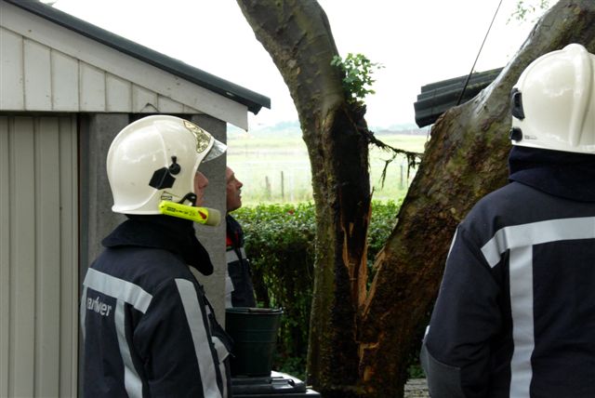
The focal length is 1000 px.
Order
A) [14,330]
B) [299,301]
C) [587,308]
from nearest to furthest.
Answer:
[587,308]
[14,330]
[299,301]

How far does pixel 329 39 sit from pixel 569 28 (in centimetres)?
182

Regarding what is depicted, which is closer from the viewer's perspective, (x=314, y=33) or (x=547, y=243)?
(x=547, y=243)

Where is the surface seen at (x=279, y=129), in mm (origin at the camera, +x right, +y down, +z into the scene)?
(-1033, -3946, 57094)

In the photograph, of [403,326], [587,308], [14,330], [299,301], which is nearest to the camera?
[587,308]

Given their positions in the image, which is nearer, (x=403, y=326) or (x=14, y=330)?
(x=14, y=330)

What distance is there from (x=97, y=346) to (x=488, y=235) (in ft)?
4.59

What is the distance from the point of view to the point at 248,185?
1261 inches

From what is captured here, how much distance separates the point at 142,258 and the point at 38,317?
2103 mm

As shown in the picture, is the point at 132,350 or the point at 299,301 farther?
the point at 299,301

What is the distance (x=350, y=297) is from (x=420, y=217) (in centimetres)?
98

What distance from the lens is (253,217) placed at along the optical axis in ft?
33.0

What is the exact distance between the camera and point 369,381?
23.4 feet

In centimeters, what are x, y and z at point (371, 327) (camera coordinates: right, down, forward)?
(52, 91, 706)

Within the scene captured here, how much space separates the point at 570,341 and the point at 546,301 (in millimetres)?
146

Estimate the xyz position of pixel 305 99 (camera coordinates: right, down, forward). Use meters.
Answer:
(0.06, -0.71, 7.11)

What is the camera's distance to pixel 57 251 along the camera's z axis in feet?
17.4

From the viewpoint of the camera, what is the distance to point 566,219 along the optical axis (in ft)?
10.6

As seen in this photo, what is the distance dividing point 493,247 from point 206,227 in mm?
2469

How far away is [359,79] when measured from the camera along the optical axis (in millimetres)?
6914

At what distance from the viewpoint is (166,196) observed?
3.60 metres

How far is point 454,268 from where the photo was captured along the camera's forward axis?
3.28m

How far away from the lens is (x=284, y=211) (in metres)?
10.5
